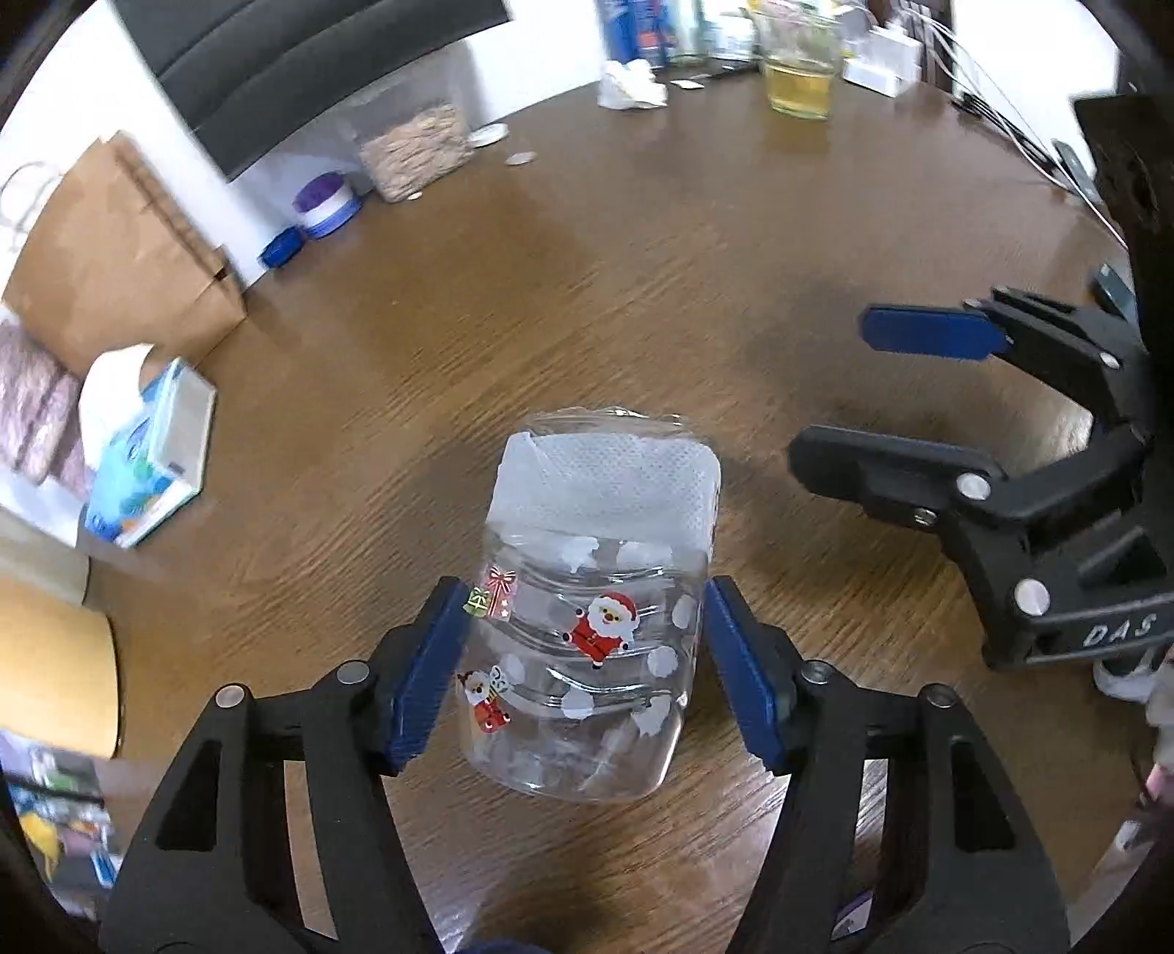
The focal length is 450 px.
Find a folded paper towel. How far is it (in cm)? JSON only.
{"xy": [606, 485], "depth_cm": 11.9}
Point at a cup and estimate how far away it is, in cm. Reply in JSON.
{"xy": [591, 624], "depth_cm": 10.4}
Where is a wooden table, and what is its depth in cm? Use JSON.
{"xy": [661, 257], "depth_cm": 21.9}
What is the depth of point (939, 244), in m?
0.193
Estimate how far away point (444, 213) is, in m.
0.291
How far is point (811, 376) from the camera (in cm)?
17.2
